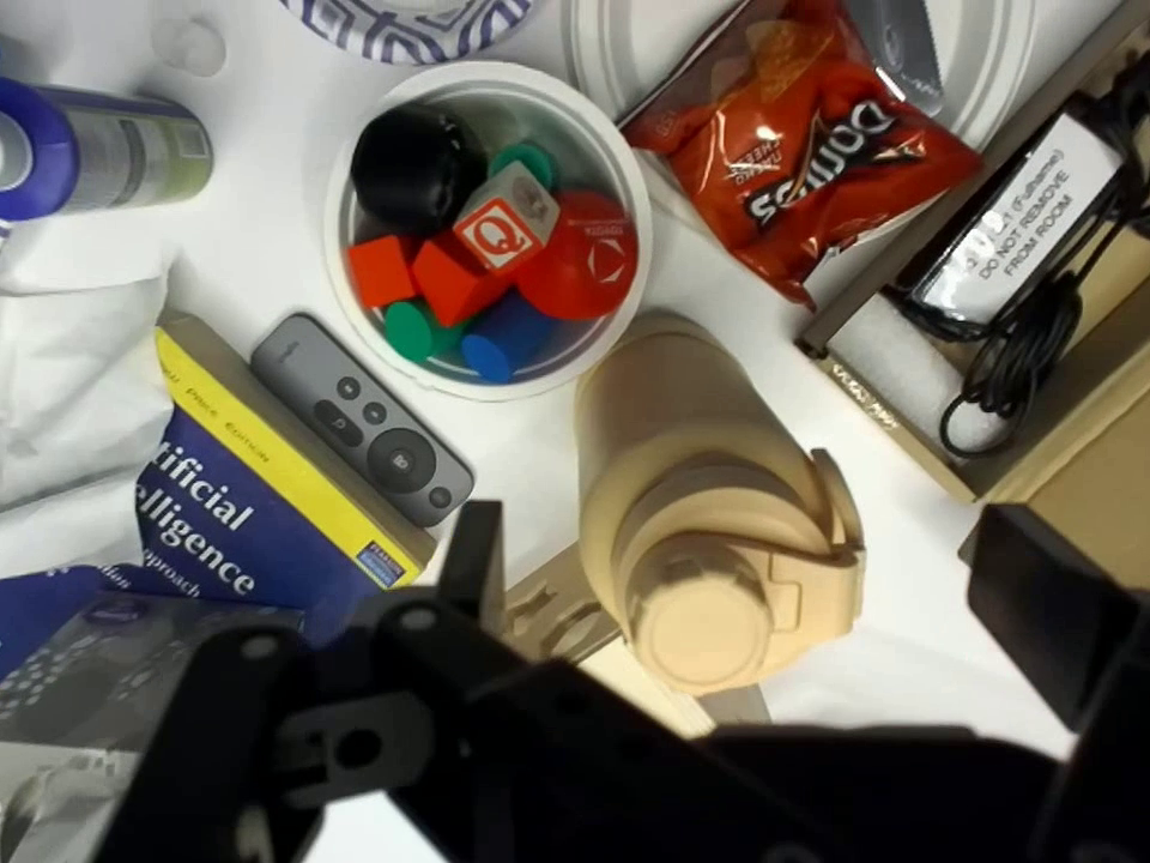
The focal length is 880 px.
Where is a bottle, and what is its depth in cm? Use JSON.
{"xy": [46, 151], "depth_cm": 32.1}
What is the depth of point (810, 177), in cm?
40.8
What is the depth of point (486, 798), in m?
0.098
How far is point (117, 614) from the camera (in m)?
0.460
